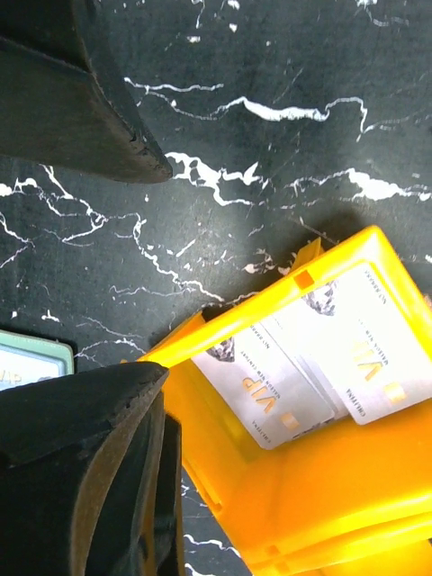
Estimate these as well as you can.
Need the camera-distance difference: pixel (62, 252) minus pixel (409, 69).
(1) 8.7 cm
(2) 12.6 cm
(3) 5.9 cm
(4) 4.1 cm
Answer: (1)
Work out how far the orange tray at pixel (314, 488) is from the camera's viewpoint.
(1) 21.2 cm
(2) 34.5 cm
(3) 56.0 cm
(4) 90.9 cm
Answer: (1)
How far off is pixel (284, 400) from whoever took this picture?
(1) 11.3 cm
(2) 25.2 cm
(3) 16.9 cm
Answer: (2)
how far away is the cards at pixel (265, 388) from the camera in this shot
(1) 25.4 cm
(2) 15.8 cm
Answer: (1)
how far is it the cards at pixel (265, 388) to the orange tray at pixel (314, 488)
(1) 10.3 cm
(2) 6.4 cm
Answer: (2)
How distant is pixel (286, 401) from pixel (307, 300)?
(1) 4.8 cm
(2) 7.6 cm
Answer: (2)
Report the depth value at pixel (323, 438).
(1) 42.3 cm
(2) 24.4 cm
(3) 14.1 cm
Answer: (2)
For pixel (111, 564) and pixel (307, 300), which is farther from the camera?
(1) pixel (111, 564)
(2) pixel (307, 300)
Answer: (2)
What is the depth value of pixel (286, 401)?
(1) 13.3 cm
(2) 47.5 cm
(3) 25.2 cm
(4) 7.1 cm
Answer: (3)
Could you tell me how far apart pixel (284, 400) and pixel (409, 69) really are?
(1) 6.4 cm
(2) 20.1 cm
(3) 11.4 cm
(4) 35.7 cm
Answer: (2)
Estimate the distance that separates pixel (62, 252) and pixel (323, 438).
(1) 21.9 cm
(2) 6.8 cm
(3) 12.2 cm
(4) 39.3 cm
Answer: (1)
